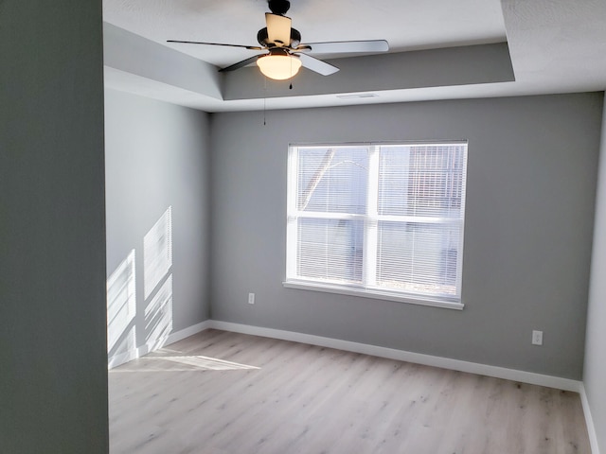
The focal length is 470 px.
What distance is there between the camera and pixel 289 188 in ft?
16.4

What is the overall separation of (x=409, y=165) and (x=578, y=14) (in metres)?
2.53

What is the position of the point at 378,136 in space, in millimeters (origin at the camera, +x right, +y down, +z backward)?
(713, -856, -4496)

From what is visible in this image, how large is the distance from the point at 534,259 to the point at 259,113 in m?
3.01

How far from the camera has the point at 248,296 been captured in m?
5.28

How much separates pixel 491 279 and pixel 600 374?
1304mm

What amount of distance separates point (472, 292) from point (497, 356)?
575mm

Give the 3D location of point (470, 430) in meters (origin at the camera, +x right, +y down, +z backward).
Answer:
(1.13, 1.38, -3.21)

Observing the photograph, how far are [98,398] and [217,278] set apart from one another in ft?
14.6

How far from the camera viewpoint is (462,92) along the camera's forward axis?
3.83 meters

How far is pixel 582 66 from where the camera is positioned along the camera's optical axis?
281cm

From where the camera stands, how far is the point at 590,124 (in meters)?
3.67

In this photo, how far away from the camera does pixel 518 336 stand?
158 inches

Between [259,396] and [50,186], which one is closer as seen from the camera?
[50,186]

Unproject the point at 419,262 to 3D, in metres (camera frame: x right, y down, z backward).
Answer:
(1.10, 0.33, -4.45)

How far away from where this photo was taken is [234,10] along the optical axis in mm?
2916

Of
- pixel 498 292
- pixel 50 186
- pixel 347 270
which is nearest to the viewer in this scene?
pixel 50 186

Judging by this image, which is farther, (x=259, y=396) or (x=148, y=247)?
(x=148, y=247)

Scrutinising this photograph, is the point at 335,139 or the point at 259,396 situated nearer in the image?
the point at 259,396

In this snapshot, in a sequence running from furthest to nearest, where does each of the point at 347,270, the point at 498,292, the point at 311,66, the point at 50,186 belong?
the point at 347,270
the point at 498,292
the point at 311,66
the point at 50,186

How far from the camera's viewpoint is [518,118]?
3924 mm

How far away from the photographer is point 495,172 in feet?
13.2

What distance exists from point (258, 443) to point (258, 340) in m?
2.03
